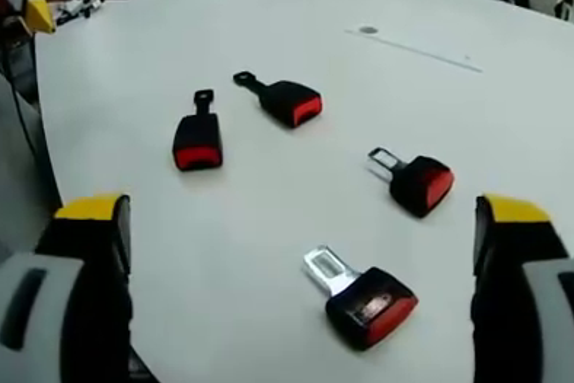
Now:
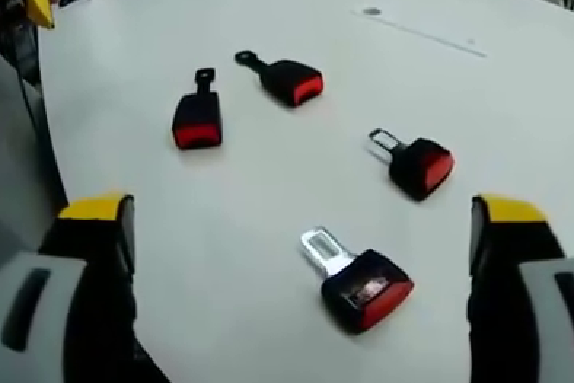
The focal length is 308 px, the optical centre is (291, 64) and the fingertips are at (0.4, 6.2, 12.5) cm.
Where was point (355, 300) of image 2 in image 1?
[360, 317]
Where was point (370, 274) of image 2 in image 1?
[374, 291]
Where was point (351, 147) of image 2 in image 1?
[351, 167]
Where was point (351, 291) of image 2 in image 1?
[356, 309]
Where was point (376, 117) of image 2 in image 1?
[375, 134]
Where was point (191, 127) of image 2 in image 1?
[191, 148]
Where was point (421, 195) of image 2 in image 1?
[422, 212]
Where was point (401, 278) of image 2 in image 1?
[405, 294]
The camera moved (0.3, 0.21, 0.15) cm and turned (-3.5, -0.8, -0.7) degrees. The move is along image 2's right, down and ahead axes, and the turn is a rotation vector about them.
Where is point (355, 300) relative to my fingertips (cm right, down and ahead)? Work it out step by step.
In image 1: (360, 317)
Lens distortion: too large to triangulate
Estimated depth ≈ 14.3 cm
Right of the camera ≈ 3.8 cm
Down from the camera ≈ 14.3 cm
Offset = (right, down, depth) - fingertips = (3.8, 14.3, 14.3) - (0.4, 6.2, 12.5) = (3.4, 8.1, 1.8) cm
Is that point where the fingertips would close? no
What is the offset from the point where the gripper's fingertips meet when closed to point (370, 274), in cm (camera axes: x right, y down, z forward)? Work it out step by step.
In image 1: (374, 291)
Lens distortion: too large to triangulate
Estimated depth ≈ 15.8 cm
Right of the camera ≈ 5.0 cm
Down from the camera ≈ 13.4 cm
Offset = (right, down, depth) - fingertips = (5.0, 13.4, 15.8) - (0.4, 6.2, 12.5) = (4.6, 7.2, 3.3) cm
Is that point where the fingertips would close? no
